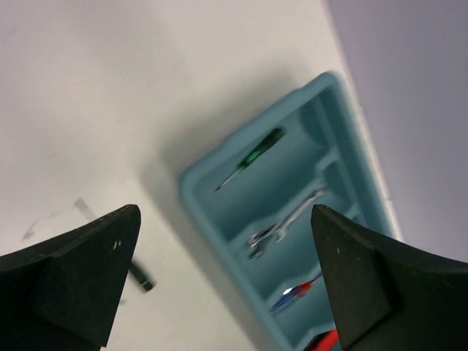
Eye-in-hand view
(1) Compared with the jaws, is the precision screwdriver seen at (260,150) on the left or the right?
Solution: Right
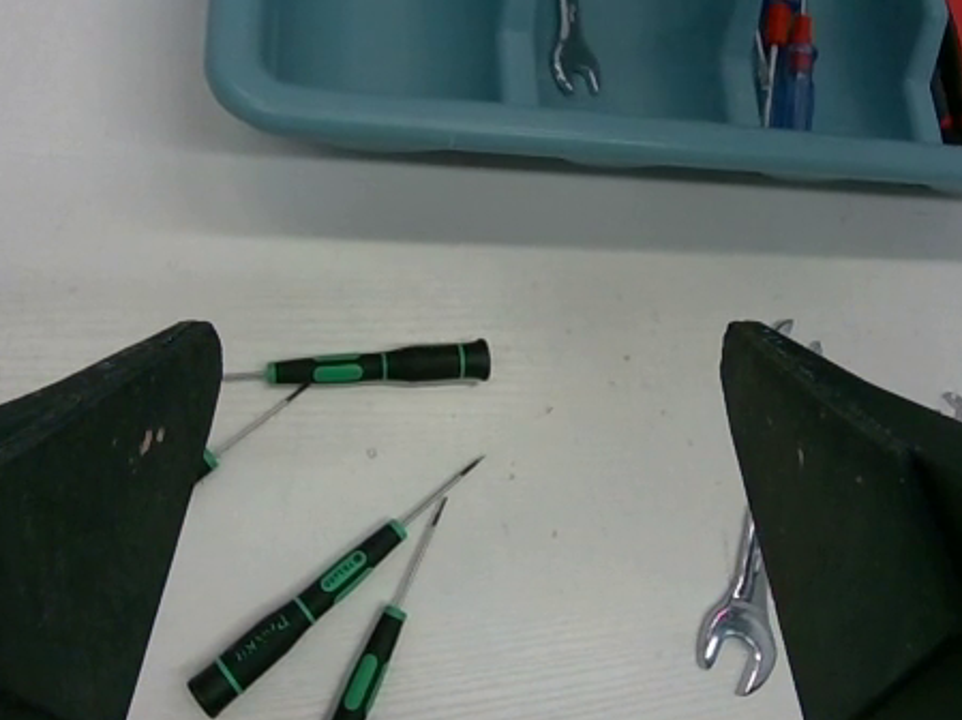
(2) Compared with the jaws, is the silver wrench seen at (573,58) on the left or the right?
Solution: Right
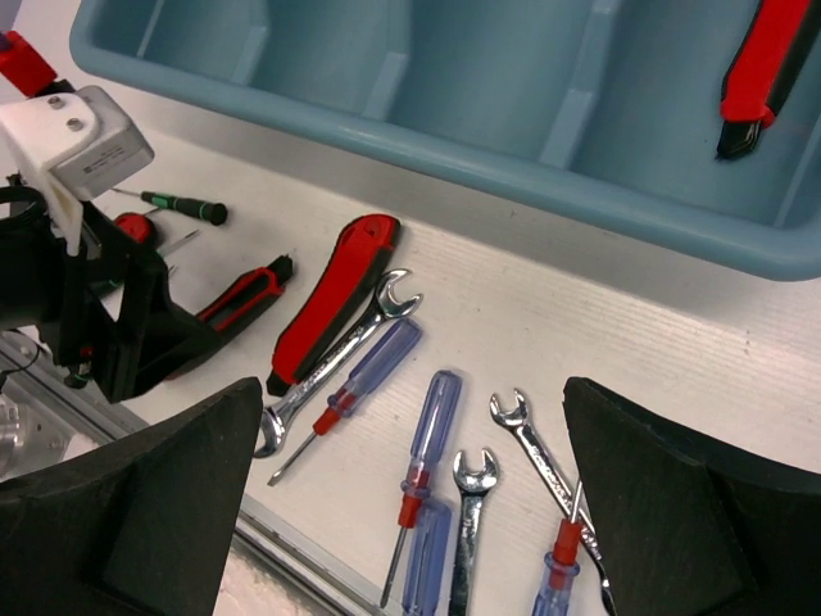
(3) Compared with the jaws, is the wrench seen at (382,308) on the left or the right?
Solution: Left
